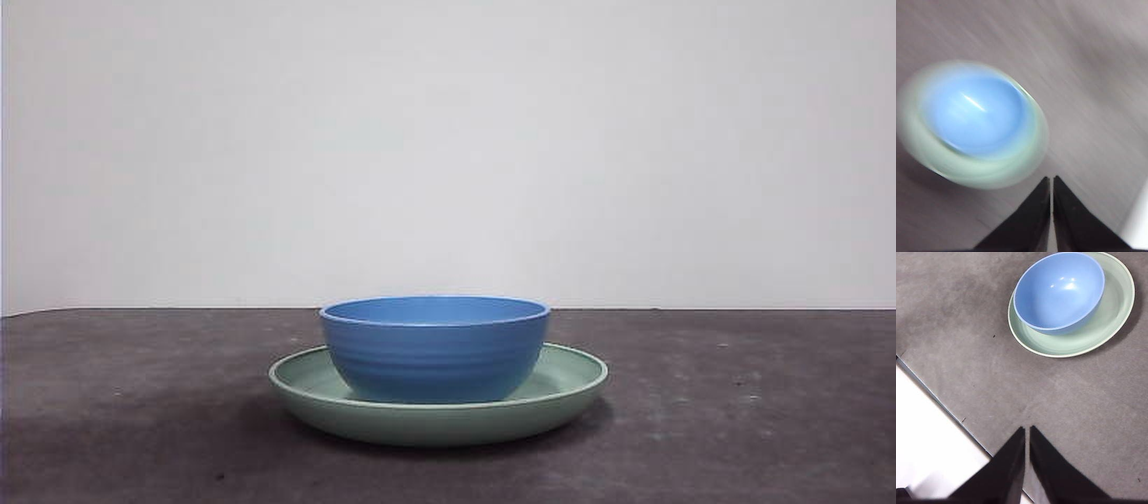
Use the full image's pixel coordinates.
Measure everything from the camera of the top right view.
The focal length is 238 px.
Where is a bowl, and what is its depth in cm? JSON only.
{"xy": [975, 112], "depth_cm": 35.0}
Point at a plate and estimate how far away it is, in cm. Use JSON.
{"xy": [1014, 167], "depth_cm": 36.1}
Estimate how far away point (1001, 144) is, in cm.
34.8
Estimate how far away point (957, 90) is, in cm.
35.2
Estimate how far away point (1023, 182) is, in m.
0.361
